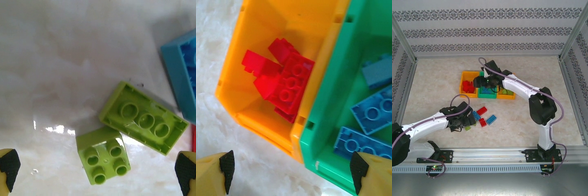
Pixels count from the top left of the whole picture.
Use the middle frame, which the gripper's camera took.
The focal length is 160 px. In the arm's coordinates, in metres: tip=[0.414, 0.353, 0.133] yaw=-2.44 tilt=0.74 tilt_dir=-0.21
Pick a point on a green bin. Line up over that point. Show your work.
Green bin: at (324, 134)
Spot straight below the gripper: (336, 139)
Error right in the image ≈ -0.003 m
Error up in the image ≈ 0.008 m
Image right, in the arm's axes = (cos(yaw), sin(yaw)) = (cos(-2.44), sin(-2.44)) = (-0.764, -0.645)
Image up, in the arm's axes = (-sin(yaw), cos(yaw)) = (0.645, -0.764)
Move = error right · image right + error up · image up = -0.003 · (-0.764, -0.645) + 0.008 · (0.645, -0.764) = (0.007, -0.004) m
New position = tip + move = (0.414, 0.353) + (0.007, -0.004) = (0.421, 0.349) m
Length of the move = √(0.007² + (-0.004)²) = 0.008 m
Lined up before moving (within 0.02 m)? 0.008 < 0.02, so yes
